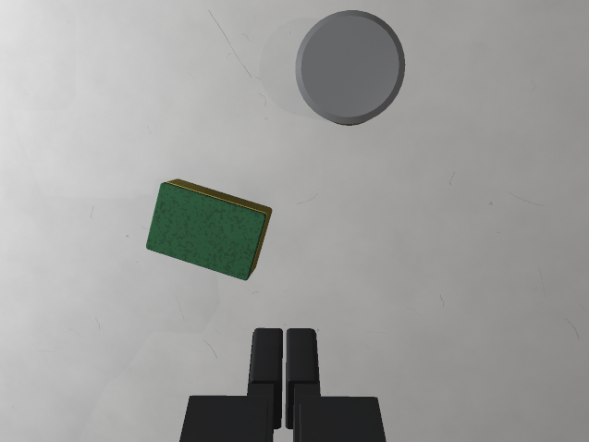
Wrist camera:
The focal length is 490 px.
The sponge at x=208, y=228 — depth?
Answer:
I'd estimate 0.410 m.
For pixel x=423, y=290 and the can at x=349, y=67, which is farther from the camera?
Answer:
Pixel x=423, y=290 is deeper.
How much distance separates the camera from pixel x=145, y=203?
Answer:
Depth: 0.451 m.
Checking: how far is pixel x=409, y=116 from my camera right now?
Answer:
It's 0.412 m away.
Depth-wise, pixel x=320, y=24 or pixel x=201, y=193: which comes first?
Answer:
That would be pixel x=320, y=24.
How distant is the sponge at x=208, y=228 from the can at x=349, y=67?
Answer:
Around 0.185 m.
